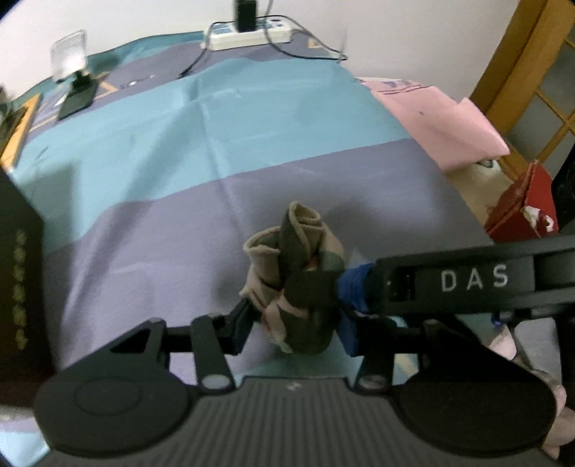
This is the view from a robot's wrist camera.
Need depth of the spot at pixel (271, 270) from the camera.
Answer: About 0.141 metres from the camera.
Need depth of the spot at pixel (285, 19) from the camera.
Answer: About 0.439 metres from the camera.
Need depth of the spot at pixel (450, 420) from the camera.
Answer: About 0.042 metres from the camera.
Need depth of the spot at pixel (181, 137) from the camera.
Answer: About 0.261 metres from the camera.
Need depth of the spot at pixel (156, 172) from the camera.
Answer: About 0.235 metres from the camera.
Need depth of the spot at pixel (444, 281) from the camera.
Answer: About 0.066 metres from the camera.
